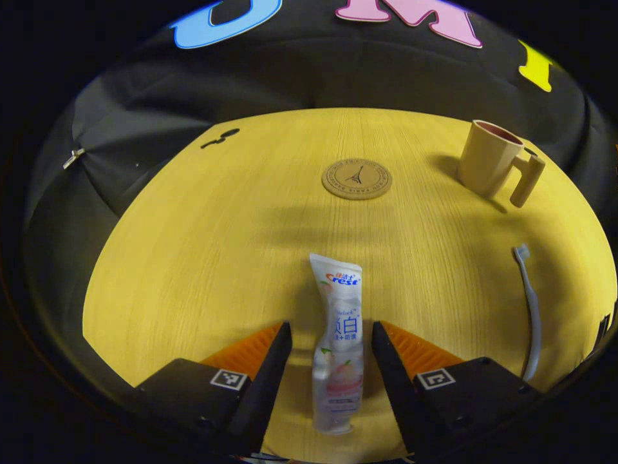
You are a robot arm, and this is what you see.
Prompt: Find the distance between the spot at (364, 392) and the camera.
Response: 10.0cm

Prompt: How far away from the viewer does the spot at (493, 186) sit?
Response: 18.3cm

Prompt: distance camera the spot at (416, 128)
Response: 33.8cm

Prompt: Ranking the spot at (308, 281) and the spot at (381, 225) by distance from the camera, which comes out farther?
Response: the spot at (381, 225)

